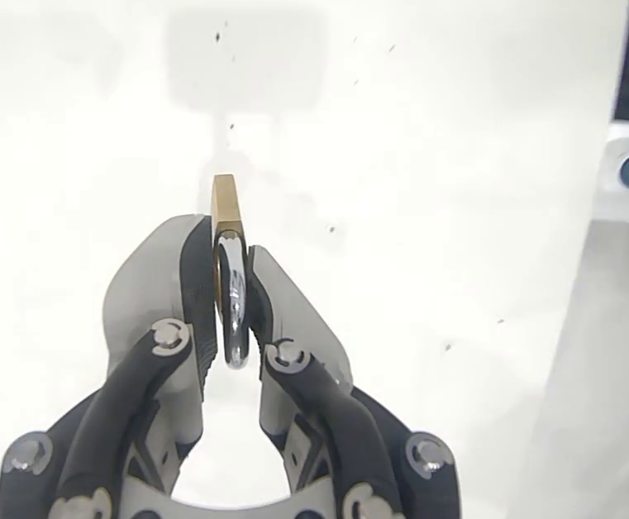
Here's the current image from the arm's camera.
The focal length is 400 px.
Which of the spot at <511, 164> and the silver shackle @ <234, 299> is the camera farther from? The spot at <511, 164> sits farther back.
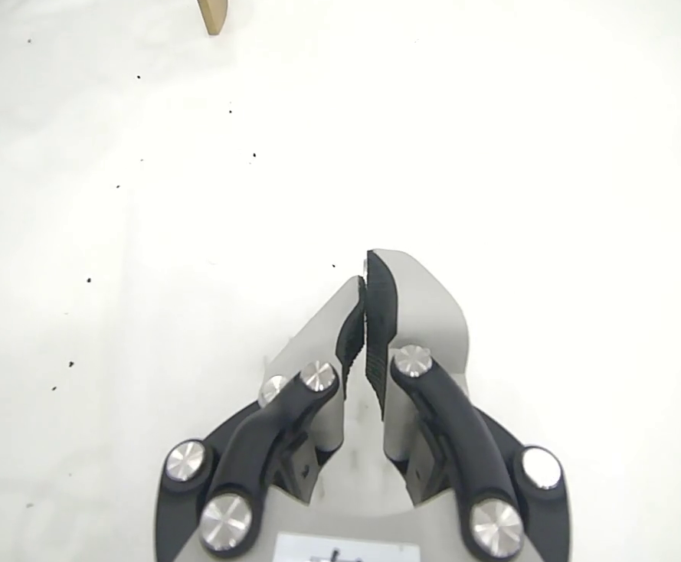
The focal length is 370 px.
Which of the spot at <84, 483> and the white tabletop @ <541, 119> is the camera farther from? The white tabletop @ <541, 119> sits farther back.
